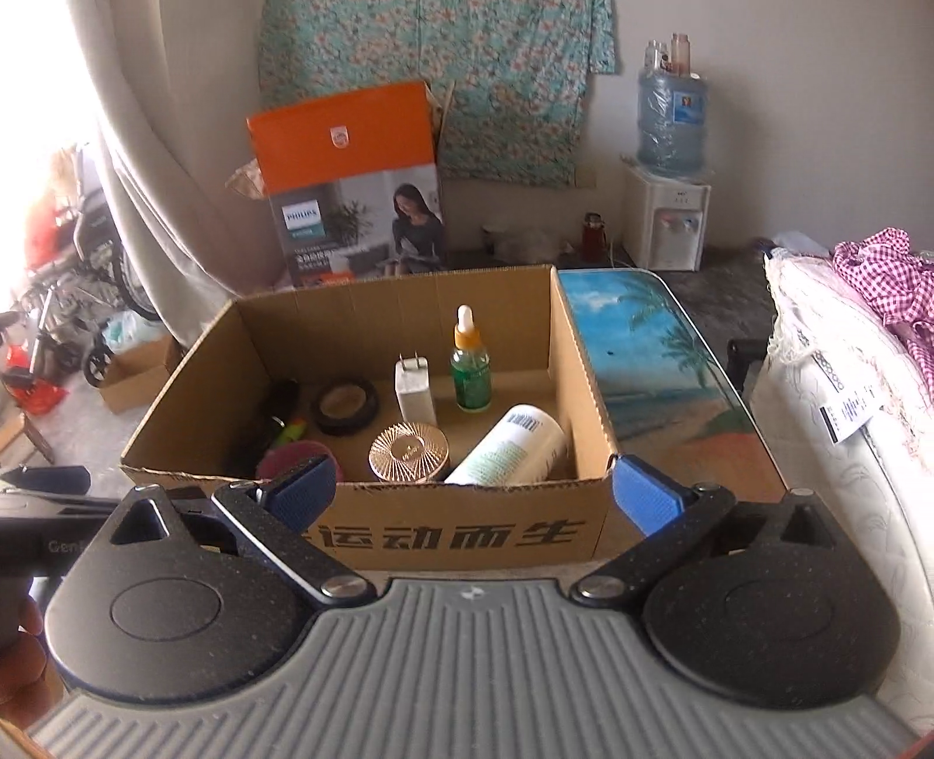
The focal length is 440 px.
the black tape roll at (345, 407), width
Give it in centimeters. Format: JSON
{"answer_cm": 6.6}
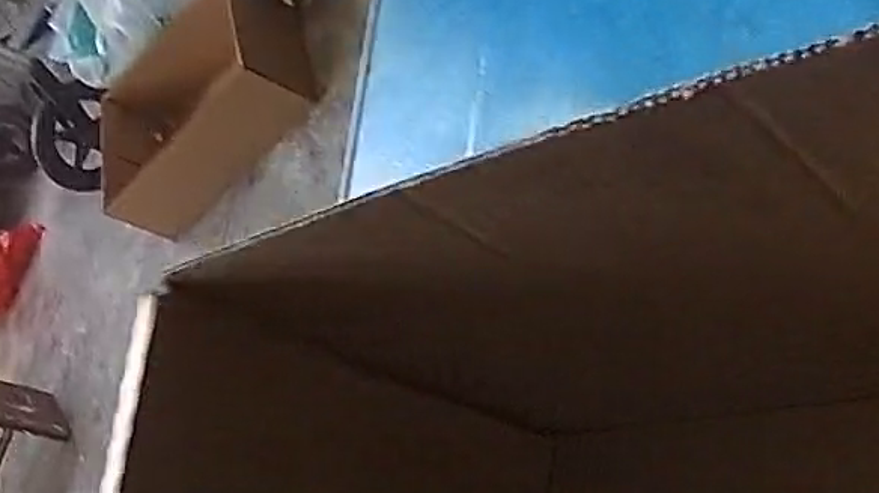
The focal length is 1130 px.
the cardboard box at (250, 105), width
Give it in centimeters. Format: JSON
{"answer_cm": 36.2}
